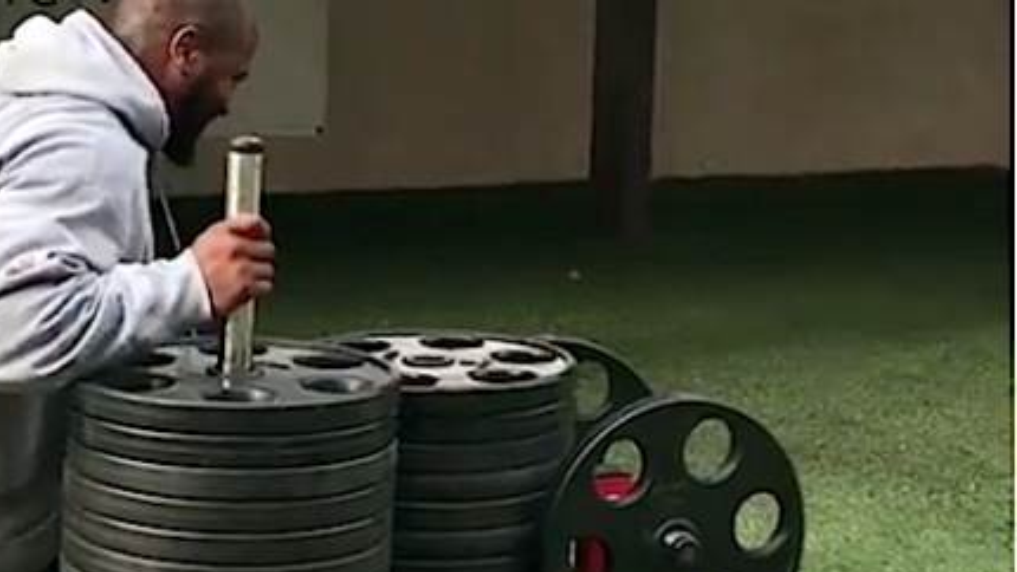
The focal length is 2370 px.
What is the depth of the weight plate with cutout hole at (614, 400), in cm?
279.3
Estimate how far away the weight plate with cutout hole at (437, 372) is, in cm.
246.7
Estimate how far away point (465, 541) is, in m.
2.393
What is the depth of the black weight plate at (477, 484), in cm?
238.5
